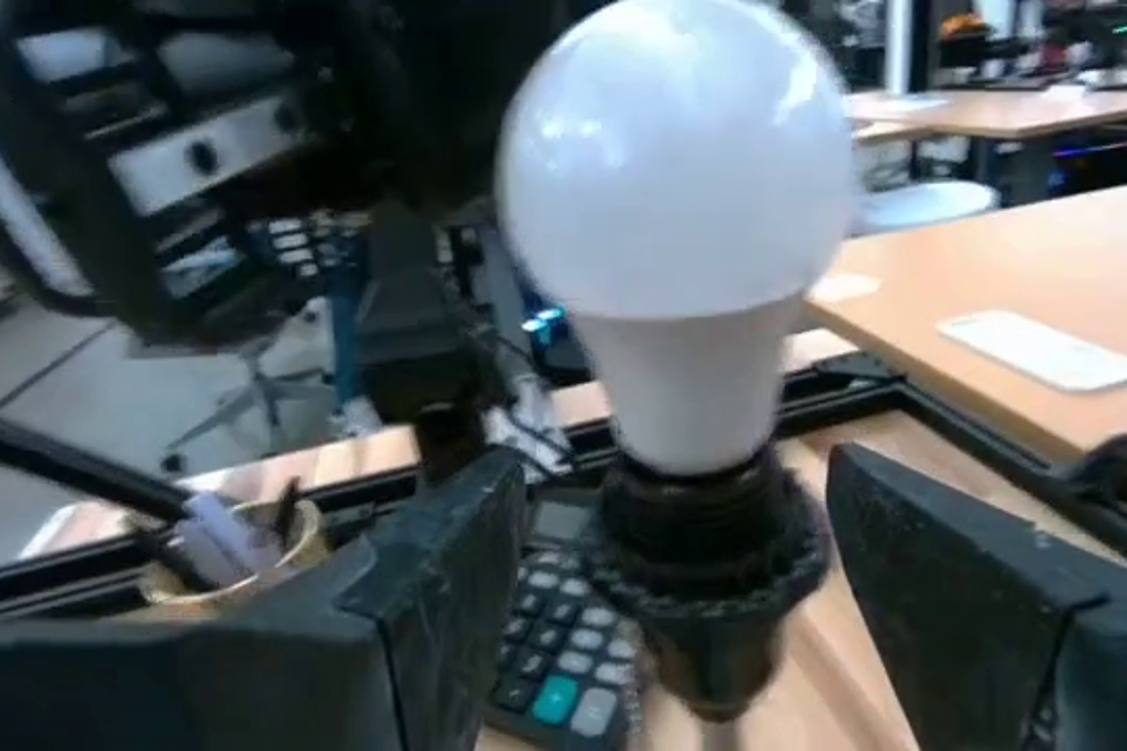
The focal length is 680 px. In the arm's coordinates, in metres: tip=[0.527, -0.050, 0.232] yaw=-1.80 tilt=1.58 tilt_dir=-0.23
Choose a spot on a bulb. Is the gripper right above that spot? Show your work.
Bulb: pixel (681, 61)
Going straight down, the gripper lands: below the picture
Error right in the picture ≈ 0.007 m
Error up in the picture ≈ 0.004 m
Picture right, in the arm's axes = (cos(yaw), sin(yaw)) = (cos(-1.80), sin(-1.80)) = (-0.227, -0.974)
Picture up, in the arm's axes = (-sin(yaw), cos(yaw)) = (0.974, -0.227)
Move = error right × picture right + error up × picture up = 0.007 × (-0.227, -0.974) + 0.004 × (0.974, -0.227) = (0.002, -0.008) m
Target = tip + move = (0.527, -0.050) + (0.002, -0.008) = (0.529, -0.058) m
Distance to move = √(0.002² + (-0.008)²) = 0.008 m
Lined up (within 0.02 m)? 0.008 < 0.02, so yes
